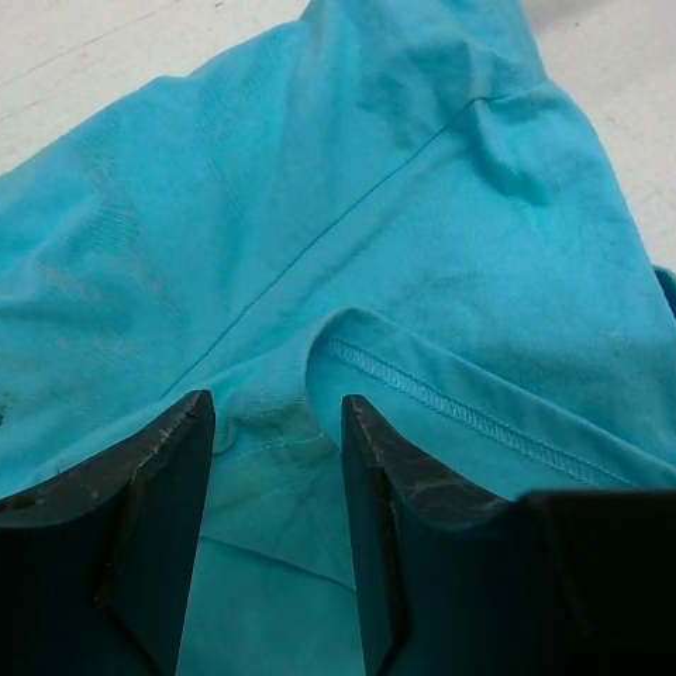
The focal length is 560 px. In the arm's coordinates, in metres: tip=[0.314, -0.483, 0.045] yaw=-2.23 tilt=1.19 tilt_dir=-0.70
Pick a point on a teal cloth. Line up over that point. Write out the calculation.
Teal cloth: at (369, 207)
Where the gripper would land: (275, 405)
Offset right in the picture ≈ 0.032 m
Offset up in the picture ≈ 0.072 m
Picture right, in the arm's axes = (cos(yaw), sin(yaw)) = (cos(-2.23), sin(-2.23)) = (-0.612, -0.790)
Picture up, in the arm's axes = (-sin(yaw), cos(yaw)) = (0.790, -0.612)
Move = offset right * picture right + offset up * picture up = 0.032 * (-0.612, -0.790) + 0.072 * (0.790, -0.612) = (0.037, -0.069) m
New position = tip + move = (0.314, -0.483) + (0.037, -0.069) = (0.351, -0.552) m
Length of the move = sqrt(0.037^2 + (-0.069)^2) = 0.078 m
Lined up to begin with (within 0.02 m)? 0.078 >= 0.02, so no
